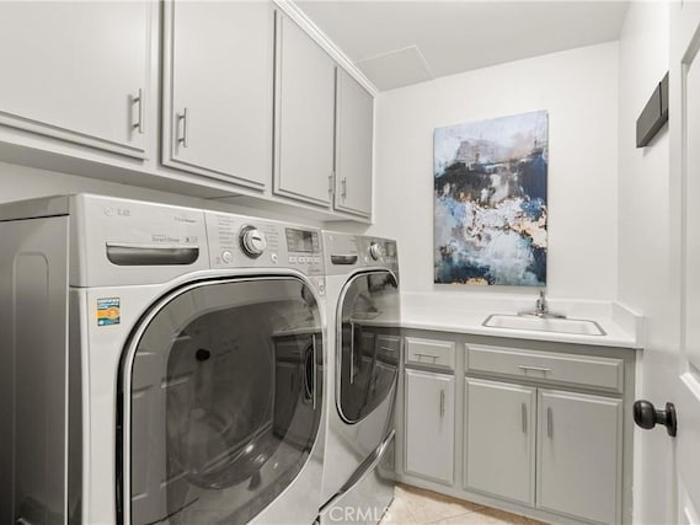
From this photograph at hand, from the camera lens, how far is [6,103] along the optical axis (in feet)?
2.86

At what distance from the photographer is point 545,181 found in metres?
2.06

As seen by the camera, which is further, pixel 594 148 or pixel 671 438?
pixel 594 148

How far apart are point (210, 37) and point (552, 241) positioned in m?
1.93

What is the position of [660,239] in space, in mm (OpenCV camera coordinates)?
(1038, -78, 1191)

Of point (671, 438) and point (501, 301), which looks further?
point (501, 301)

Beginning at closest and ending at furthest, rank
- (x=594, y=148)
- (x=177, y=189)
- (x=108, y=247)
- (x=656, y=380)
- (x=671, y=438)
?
(x=108, y=247), (x=671, y=438), (x=656, y=380), (x=177, y=189), (x=594, y=148)

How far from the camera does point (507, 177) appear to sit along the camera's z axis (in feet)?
7.02

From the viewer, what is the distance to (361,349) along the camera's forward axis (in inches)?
55.2

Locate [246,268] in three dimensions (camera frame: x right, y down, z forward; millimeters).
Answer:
(-238, 14, 870)

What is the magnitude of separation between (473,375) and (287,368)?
109 centimetres

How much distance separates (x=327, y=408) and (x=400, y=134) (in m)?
1.92

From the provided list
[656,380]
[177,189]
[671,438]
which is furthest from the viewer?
[177,189]

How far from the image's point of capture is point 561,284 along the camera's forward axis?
205cm

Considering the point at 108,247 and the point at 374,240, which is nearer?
the point at 108,247

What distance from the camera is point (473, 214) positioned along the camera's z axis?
7.30 feet

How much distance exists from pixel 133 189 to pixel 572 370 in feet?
6.39

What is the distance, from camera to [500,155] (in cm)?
216

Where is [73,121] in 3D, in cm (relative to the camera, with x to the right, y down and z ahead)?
(-72, -37, 99)

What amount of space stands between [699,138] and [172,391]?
1.04m

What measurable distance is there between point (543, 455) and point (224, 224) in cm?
167

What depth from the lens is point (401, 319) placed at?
2040 mm

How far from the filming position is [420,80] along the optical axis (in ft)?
7.91
